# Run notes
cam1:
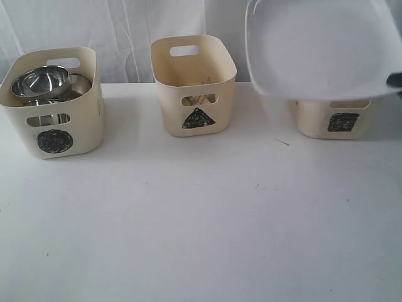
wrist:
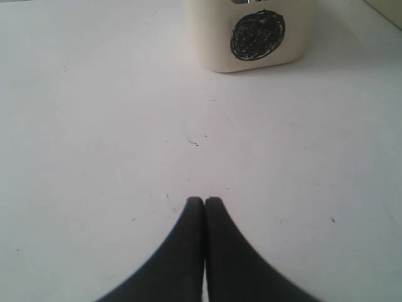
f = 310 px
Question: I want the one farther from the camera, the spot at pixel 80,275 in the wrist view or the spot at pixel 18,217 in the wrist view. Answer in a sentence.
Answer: The spot at pixel 18,217 in the wrist view is deeper.

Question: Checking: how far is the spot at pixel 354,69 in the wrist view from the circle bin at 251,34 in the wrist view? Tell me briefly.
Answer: About 14.6 cm, straight-line.

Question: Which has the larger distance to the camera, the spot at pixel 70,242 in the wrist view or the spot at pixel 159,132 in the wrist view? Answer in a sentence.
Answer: That would be the spot at pixel 159,132 in the wrist view.

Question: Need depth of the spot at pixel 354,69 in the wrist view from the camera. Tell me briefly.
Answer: Roughly 39.5 cm from the viewpoint.

